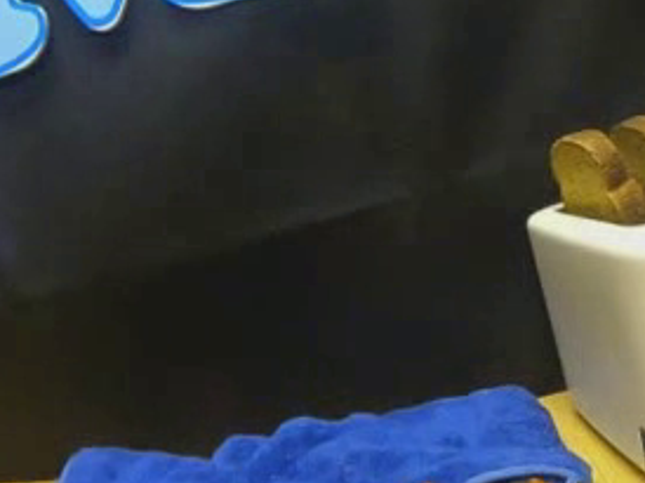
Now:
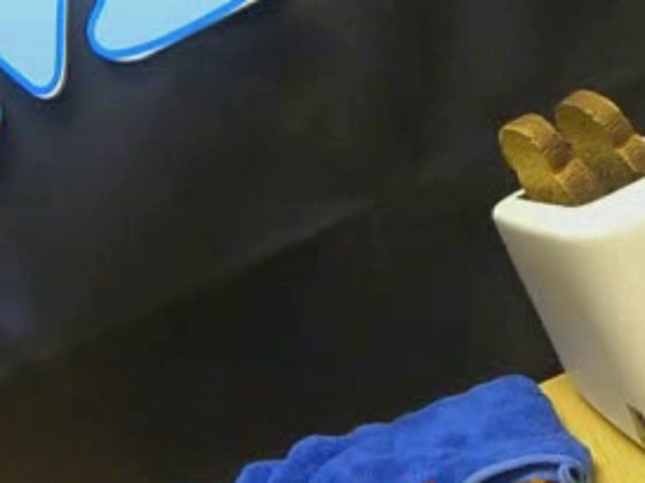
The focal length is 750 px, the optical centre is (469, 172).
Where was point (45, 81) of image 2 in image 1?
[102, 13]
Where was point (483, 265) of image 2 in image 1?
[508, 272]
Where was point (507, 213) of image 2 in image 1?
[546, 223]
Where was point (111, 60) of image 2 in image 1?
[175, 4]
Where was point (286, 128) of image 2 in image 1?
[335, 104]
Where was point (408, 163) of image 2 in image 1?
[451, 159]
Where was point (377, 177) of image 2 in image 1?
[416, 168]
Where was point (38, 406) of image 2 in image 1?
[19, 344]
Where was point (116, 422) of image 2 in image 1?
[96, 373]
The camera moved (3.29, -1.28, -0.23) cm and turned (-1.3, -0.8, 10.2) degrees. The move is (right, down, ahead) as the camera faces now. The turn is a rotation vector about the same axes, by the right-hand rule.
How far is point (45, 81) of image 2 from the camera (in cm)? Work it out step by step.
Match in image 1: (102, 13)
Lens distortion: too large to triangulate
Estimated depth ≈ 46.7 cm
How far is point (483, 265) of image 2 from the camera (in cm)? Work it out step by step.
Match in image 1: (508, 272)
Lens distortion: too large to triangulate
Estimated depth ≈ 52.0 cm
